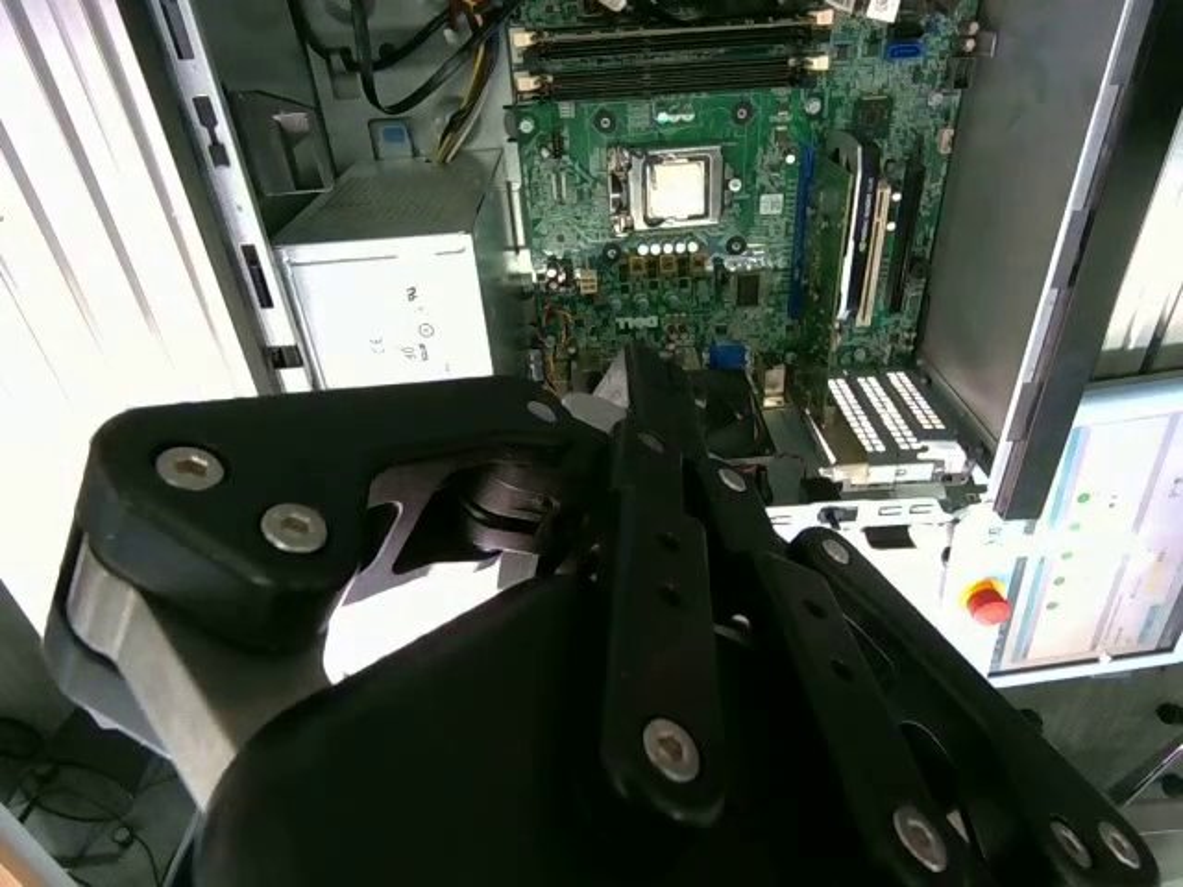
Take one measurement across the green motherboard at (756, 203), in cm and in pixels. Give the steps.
Actual size ≈ 24.4 cm
Opposite edges: (524, 203), (939, 203)
Apparent size = 939 - 524 = 415 px
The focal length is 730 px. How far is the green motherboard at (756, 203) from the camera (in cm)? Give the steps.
Distance = focal length × actual size / apparent size = 730 × 24.4 / 415 = 42.9 cm
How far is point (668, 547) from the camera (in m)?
0.093
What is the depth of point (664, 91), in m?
0.389
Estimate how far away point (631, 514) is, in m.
0.094
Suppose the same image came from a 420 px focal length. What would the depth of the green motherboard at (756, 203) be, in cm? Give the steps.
Distance = focal length × actual size / apparent size = 420 × 24.4 / 415 = 24.7 cm
